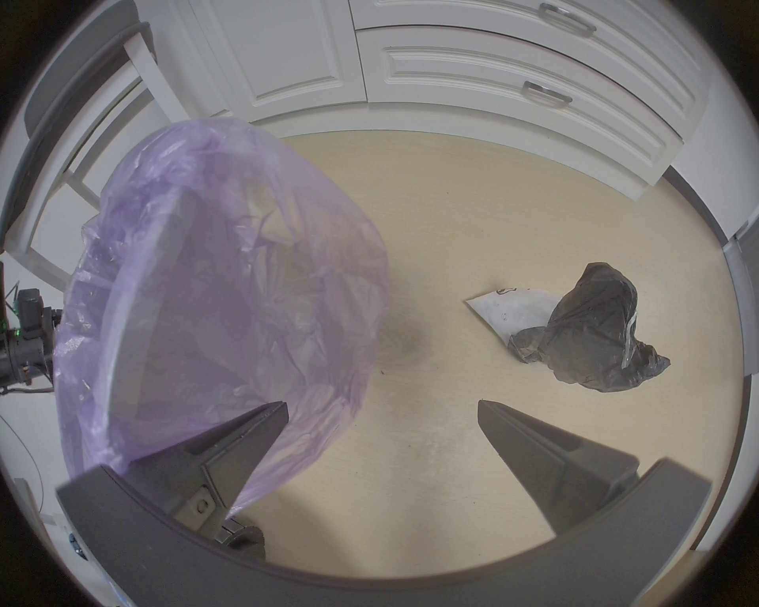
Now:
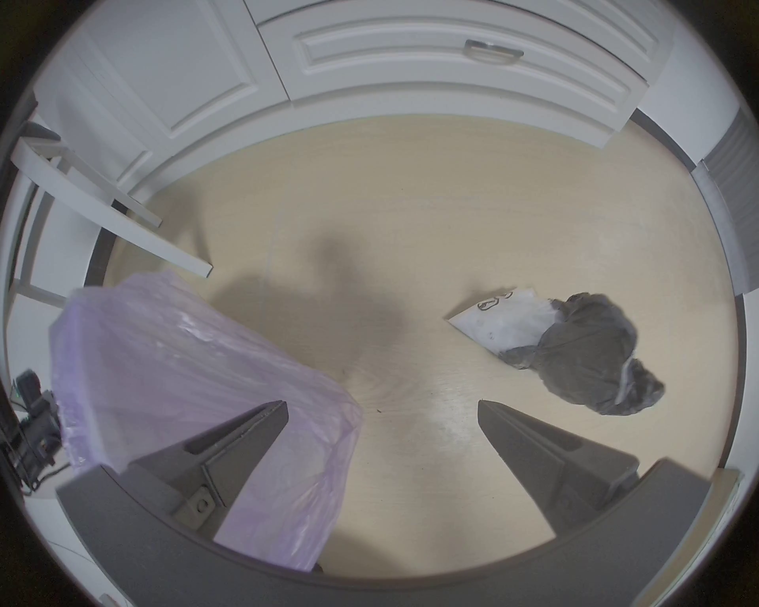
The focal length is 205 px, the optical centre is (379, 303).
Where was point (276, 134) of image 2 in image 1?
[348, 129]
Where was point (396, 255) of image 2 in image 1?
[431, 242]
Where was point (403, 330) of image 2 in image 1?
[424, 303]
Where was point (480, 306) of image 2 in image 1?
[499, 291]
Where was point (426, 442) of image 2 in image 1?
[420, 417]
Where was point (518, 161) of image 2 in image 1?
[554, 193]
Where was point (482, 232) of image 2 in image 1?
[510, 240]
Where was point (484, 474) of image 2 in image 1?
[471, 471]
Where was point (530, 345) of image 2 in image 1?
[540, 326]
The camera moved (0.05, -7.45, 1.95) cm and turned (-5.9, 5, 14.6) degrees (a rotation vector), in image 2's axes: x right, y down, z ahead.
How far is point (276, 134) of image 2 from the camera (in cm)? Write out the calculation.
Match in image 1: (348, 129)
Lens distortion: too large to triangulate
Estimated depth ≈ 37.9 cm
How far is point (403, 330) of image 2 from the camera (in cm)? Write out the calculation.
Match in image 1: (424, 303)
Lens distortion: small
Corrected for the turn = (424, 303) rotated by (5.9, -5, -14.6) degrees = (402, 273)
Disparity in y = 273 - 330 = -57 px
Pixels from centre = 273 - 303 = -30 px
Depth = (focal length * move down - pixels from centre * move ahead) / disparity = (205 * (-7.45) - (-30) * 1.95) / (-57) = (-1527.25 - (-58.5)) / (-57) = -1468.75 / (-57) = 25.8 cm
